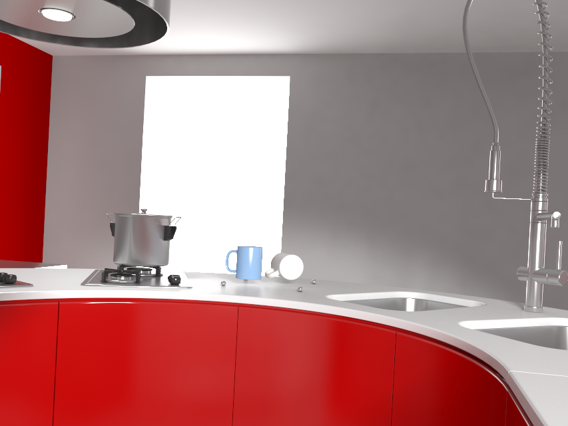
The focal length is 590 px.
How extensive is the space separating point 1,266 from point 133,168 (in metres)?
1.89

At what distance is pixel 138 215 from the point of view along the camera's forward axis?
186 centimetres

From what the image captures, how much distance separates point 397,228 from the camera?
16.8ft

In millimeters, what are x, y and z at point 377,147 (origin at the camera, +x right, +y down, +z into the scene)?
(822, -573, 5170)

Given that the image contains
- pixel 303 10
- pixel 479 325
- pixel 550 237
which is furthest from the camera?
pixel 550 237

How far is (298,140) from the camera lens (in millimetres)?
5321

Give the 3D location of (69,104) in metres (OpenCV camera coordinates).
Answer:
(-2.09, -1.06, 5.82)

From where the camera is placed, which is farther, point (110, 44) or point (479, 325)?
point (110, 44)

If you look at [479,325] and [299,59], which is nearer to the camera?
[479,325]

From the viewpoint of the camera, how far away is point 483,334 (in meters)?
1.16

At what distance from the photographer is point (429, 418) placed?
46.9 inches

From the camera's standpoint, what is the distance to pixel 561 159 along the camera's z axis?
485 centimetres

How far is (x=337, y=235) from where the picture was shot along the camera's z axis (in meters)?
5.22

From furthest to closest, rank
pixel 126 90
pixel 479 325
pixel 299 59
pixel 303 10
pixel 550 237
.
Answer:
pixel 126 90
pixel 299 59
pixel 550 237
pixel 303 10
pixel 479 325

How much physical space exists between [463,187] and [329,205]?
1.15 meters

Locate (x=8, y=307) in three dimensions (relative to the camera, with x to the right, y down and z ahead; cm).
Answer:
(-66, 23, 141)

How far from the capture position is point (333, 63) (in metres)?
5.27

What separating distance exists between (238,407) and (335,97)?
13.3 feet

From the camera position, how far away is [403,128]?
5127 millimetres

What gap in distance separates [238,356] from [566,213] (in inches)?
161

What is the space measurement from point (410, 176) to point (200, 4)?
7.30 feet

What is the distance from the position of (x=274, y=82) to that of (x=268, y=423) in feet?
14.6

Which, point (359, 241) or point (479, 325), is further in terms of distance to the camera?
point (359, 241)
